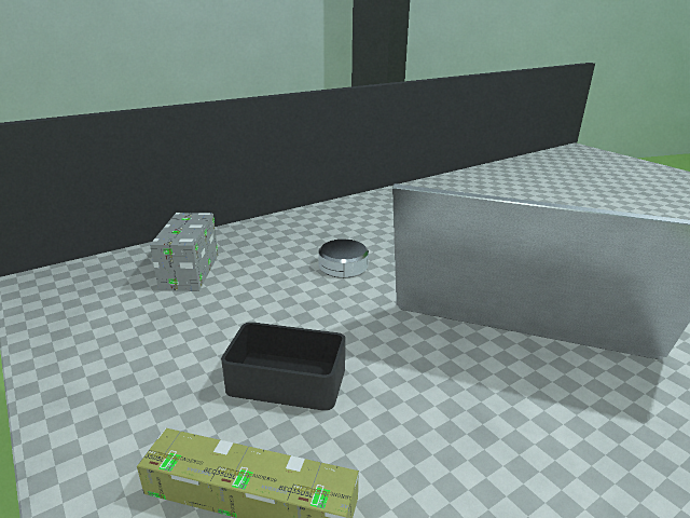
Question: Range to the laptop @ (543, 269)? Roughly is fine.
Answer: I'd say 61 cm.

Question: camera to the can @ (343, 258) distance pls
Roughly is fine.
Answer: Looks like 82 cm.

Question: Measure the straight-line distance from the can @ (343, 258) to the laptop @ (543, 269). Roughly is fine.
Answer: Close to 32 cm.

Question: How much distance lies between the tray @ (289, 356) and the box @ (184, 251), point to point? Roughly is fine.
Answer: Best guess: 25 cm.

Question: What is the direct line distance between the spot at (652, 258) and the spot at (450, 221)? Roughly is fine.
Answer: Roughly 22 cm.

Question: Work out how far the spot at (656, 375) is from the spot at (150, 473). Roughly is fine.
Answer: Approximately 59 cm.

